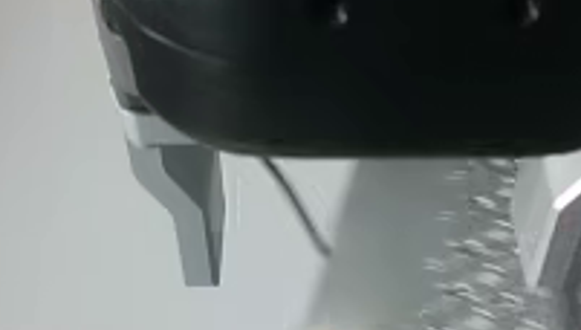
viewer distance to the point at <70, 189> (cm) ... 44.9
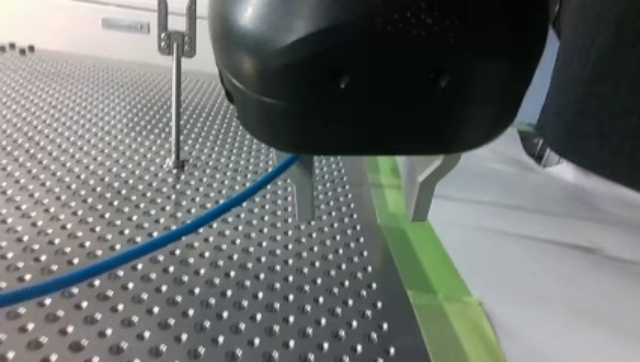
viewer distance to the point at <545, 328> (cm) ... 31.8
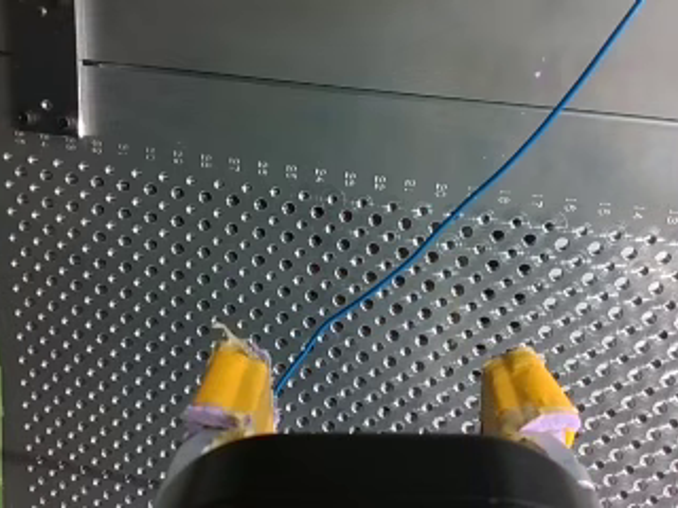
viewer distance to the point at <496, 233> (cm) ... 41.0
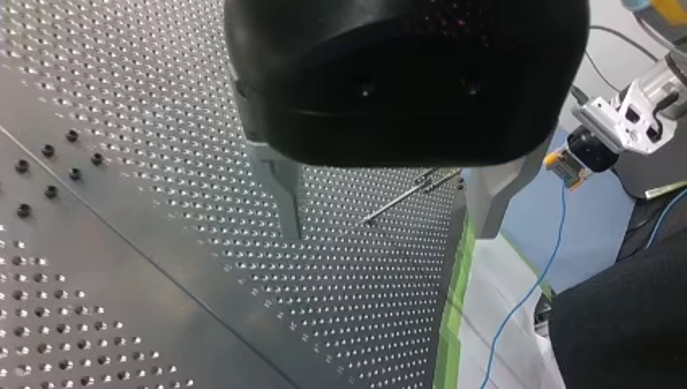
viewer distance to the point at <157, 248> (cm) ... 47.7
